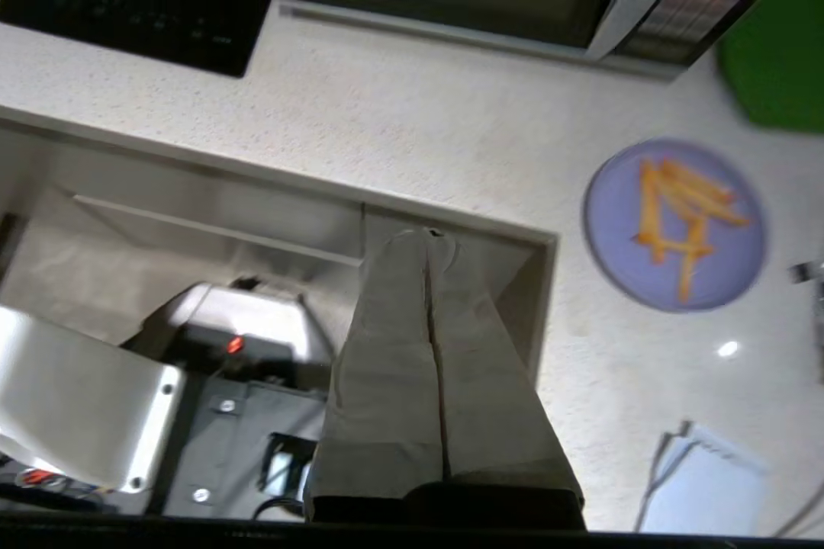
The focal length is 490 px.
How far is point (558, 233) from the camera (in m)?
0.55
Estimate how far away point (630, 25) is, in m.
0.50
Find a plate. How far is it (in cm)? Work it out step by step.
Pixel: (675, 225)
Edges: (585, 231), (763, 218)
Apparent span = sqrt((763 - 585)^2 + (231 - 218)^2) = 178 px
Real span: about 20.9 cm
Depth = focal length * real span / apparent span = 490 * 20.9 / 178 = 57.5 cm
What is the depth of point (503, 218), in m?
0.55
